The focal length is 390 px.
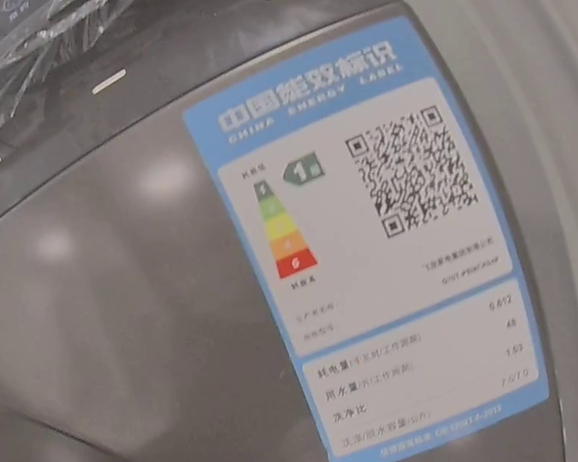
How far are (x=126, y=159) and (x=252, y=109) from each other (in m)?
0.036

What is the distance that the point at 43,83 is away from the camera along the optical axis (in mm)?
104

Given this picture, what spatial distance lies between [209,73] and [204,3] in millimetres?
22

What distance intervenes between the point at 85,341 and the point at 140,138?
0.061 m

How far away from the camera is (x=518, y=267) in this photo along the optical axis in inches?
3.97

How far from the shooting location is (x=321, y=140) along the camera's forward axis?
10.3 cm

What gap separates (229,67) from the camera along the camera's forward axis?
0.343 ft

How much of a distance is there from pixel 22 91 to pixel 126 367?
0.091 metres

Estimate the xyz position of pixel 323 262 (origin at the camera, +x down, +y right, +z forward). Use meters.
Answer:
(0.008, 0.009, 0.100)

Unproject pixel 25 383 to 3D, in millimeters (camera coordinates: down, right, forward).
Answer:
(46, -84, 98)

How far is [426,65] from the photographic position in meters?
0.105

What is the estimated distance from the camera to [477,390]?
0.319 ft

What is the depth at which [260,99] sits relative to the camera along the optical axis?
10.4 cm

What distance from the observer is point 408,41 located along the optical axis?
106 mm

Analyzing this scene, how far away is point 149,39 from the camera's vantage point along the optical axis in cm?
10.5

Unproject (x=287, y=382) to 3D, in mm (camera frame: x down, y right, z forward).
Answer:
(39, 1, 98)

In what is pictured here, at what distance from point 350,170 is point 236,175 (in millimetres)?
28

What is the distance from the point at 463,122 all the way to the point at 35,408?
0.153 m
